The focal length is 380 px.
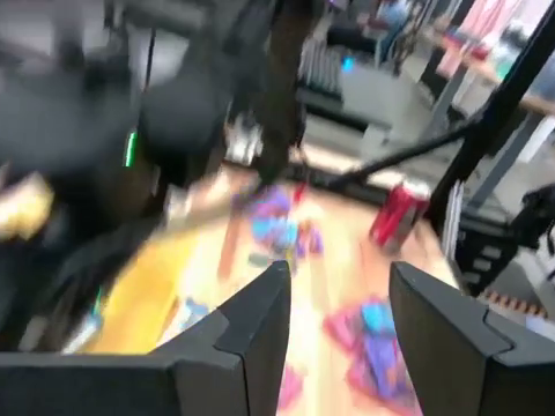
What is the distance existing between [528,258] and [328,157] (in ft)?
7.731

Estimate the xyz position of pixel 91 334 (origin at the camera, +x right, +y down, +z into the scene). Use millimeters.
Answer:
(-182, 125, 381)

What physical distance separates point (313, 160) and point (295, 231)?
0.258 m

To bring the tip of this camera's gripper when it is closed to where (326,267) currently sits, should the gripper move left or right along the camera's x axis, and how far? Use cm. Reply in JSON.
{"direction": "right", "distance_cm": 5.7}

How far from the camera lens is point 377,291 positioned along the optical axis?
55.8cm

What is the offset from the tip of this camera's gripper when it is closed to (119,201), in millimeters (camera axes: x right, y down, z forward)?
(-99, -23, 90)

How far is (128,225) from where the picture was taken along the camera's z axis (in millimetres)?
221

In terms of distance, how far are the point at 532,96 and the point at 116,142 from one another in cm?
228.7

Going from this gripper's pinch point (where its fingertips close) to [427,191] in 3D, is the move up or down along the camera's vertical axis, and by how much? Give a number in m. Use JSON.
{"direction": "up", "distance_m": 0.048}

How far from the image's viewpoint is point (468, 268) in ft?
2.706

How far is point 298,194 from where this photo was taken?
71.0cm

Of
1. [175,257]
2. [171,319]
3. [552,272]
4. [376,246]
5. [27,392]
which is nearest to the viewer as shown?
[27,392]

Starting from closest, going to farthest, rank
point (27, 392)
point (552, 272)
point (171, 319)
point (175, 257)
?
point (27, 392) → point (171, 319) → point (175, 257) → point (552, 272)

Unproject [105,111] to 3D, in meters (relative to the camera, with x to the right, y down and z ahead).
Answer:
(-0.076, -0.043, 0.173)

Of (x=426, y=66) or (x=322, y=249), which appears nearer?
(x=322, y=249)

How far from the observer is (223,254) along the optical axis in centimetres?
52.9

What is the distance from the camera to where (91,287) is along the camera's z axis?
21.3cm

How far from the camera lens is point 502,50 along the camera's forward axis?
2099mm

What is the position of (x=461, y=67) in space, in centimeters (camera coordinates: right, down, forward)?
(162.0, -123.6, 316.9)

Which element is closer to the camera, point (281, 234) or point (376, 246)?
point (281, 234)

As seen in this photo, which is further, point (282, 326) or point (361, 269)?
point (361, 269)

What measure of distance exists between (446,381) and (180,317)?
379mm

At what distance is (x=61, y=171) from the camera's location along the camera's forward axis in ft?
0.521

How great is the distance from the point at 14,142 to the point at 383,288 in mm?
513

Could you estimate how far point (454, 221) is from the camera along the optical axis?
70.3 cm

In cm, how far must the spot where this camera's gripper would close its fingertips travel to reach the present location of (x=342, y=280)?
46.3

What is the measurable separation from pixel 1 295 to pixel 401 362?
41.8cm
